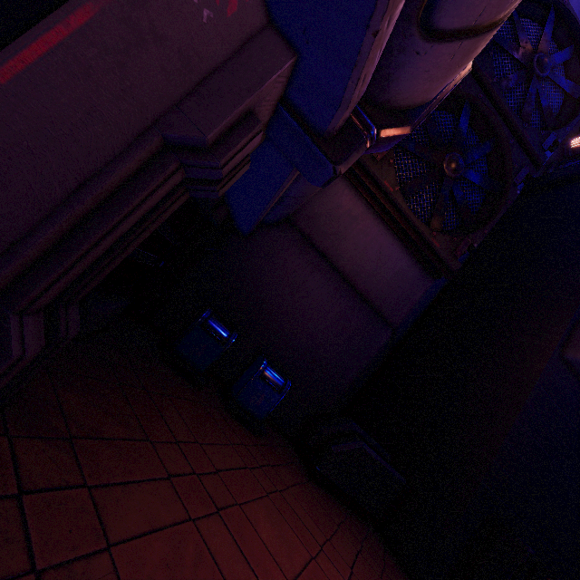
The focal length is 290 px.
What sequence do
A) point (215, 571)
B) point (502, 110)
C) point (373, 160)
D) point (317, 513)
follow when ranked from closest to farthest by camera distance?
point (215, 571) < point (317, 513) < point (373, 160) < point (502, 110)

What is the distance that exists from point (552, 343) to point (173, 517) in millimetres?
8377

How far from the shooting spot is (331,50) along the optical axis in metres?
1.51

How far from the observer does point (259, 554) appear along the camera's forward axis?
9.41ft

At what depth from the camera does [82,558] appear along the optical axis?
1670 millimetres

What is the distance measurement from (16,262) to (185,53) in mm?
1299

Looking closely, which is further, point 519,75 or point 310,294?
point 519,75

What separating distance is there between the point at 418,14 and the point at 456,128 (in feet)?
25.0

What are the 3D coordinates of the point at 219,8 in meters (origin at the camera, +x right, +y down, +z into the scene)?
(-0.35, -1.40, 1.44)

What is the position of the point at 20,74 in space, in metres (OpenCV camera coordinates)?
(-1.04, -0.83, 1.12)

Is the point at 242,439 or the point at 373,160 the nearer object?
the point at 242,439

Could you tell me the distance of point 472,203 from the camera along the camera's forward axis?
26.9 ft

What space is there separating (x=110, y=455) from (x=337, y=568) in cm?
338

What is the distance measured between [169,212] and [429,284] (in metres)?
7.98

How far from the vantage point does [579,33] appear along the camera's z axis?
8.51m

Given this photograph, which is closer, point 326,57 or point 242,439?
point 326,57

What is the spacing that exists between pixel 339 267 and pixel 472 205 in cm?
427

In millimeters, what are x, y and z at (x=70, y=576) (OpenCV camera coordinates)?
(-1177, 1537, 1554)

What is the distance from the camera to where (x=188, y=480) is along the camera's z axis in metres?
2.97

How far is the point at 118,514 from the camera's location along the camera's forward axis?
6.79ft

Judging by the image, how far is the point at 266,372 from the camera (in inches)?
247

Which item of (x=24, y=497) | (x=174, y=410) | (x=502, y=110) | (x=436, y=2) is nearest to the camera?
(x=436, y=2)

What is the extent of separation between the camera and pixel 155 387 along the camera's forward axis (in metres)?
4.16
